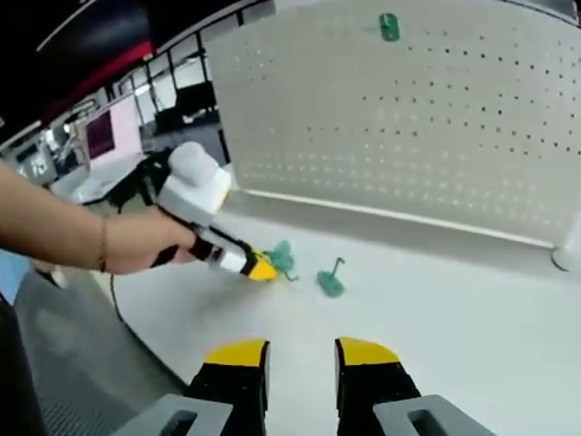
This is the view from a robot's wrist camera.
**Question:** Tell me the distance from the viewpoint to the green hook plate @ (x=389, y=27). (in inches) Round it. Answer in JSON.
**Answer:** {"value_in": 10}

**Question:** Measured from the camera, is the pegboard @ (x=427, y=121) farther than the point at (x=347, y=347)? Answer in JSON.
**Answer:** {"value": true}

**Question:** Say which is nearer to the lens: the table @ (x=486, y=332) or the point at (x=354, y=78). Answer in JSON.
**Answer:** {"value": "table @ (x=486, y=332)"}

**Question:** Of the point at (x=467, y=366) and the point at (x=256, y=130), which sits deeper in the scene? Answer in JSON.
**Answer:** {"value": "point at (x=256, y=130)"}

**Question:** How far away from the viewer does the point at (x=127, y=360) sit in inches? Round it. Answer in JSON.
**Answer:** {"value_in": 10}

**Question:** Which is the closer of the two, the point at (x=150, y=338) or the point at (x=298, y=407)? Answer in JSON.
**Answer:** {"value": "point at (x=298, y=407)"}

